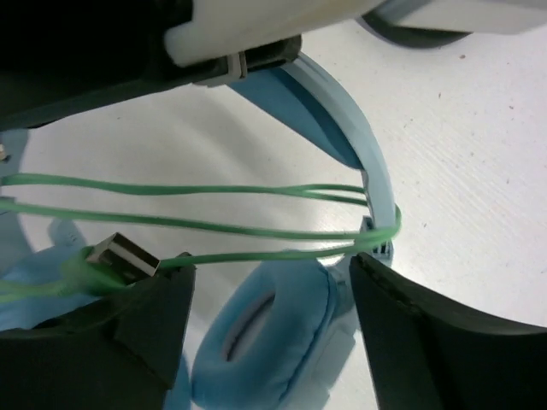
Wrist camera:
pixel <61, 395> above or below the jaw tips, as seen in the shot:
Below.
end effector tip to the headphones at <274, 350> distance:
3.9 centimetres.
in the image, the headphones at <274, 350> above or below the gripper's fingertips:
Below.
